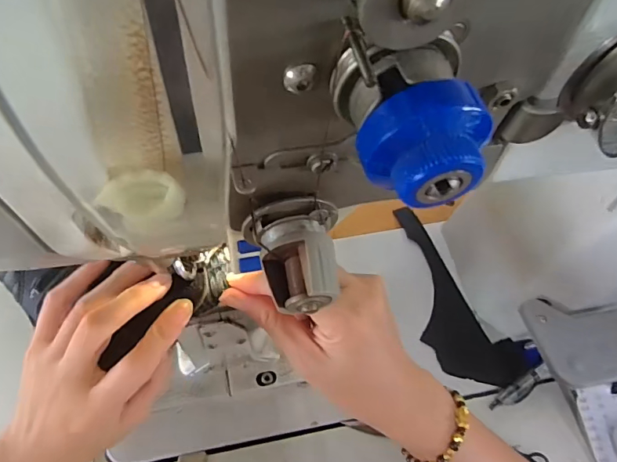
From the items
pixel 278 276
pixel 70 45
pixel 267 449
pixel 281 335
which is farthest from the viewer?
pixel 267 449

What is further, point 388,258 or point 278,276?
point 388,258

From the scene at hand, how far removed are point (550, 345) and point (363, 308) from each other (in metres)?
0.207

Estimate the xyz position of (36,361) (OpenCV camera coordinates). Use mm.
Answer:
(-152, 73, 233)

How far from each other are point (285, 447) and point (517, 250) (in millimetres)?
258

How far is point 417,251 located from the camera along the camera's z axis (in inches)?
19.48

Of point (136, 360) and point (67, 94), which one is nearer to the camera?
point (67, 94)

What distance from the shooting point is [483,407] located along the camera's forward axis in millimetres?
421

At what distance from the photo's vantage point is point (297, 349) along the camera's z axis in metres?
0.236

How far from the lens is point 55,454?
0.759 feet

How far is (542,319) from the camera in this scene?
36.4cm

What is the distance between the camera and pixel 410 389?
0.257m

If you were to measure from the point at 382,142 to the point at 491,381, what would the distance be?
16.51 inches

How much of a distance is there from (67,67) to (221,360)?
31.5 cm

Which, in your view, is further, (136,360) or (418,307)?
(418,307)

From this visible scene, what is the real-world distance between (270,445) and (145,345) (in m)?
0.216

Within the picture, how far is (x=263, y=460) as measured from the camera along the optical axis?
14.83 inches

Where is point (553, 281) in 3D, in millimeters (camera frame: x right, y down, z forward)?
(191, 40, 363)

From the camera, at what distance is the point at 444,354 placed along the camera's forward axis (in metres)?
0.440

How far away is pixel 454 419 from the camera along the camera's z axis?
0.871 ft

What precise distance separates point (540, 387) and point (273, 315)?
32.4 cm

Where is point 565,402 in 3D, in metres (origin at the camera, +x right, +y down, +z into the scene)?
(0.235, 0.158, 0.424)

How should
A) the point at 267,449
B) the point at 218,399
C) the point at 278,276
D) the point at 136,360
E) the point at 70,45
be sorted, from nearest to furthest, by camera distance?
the point at 70,45 < the point at 278,276 < the point at 136,360 < the point at 267,449 < the point at 218,399
